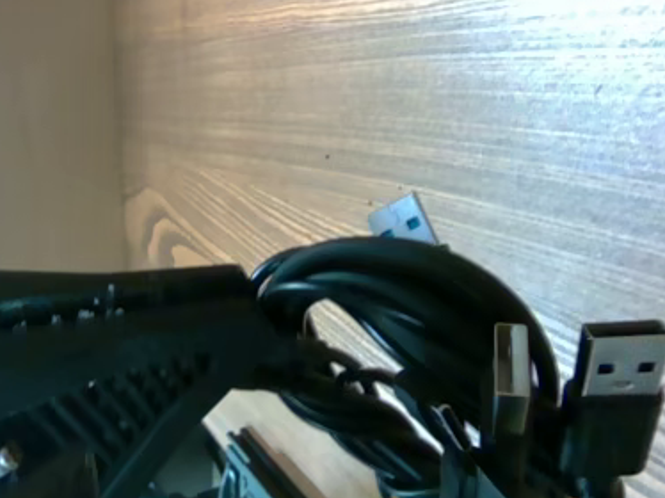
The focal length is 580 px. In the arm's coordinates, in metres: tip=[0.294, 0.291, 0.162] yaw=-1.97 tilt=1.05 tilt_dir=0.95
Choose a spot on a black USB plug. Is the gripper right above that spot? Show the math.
Black USB plug: pixel (612, 395)
Going straight down, the gripper lands at: (455, 410)
Gap right in the picture ≈ 0.024 m
Gap up in the picture ≈ 0.011 m
Picture right, in the arm's axes = (cos(yaw), sin(yaw)) = (cos(-1.97), sin(-1.97)) = (-0.389, -0.921)
Picture up, in the arm's axes = (-sin(yaw), cos(yaw)) = (0.921, -0.389)
Move = gap right * picture right + gap up * picture up = 0.024 * (-0.389, -0.921) + 0.011 * (0.921, -0.389) = (0.001, -0.026) m
Target = tip + move = (0.294, 0.291) + (0.001, -0.026) = (0.295, 0.265) m
Length of the move = sqrt(0.001^2 + (-0.026)^2) = 0.026 m
Lined up (within 0.02 m)? 0.026 >= 0.02, so no
